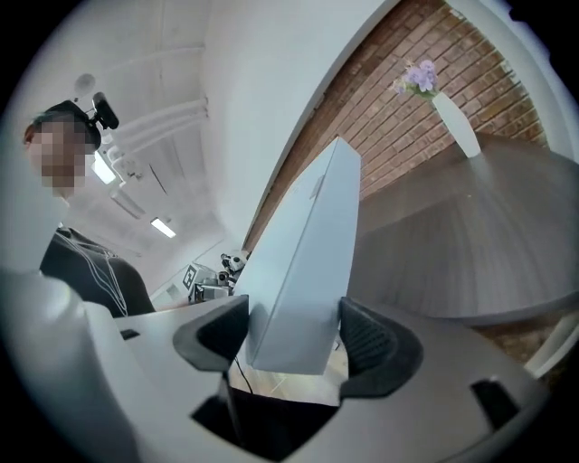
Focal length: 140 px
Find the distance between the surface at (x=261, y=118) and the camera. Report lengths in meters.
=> 0.916 meters
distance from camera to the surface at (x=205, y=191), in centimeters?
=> 332.5 centimeters
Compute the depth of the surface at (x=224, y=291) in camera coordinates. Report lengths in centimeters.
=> 23.8 centimeters
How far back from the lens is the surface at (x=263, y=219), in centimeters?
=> 229.7 centimeters
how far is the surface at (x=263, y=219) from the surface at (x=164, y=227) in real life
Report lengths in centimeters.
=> 280.4 centimeters
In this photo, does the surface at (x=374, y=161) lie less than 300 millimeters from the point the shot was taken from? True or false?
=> false
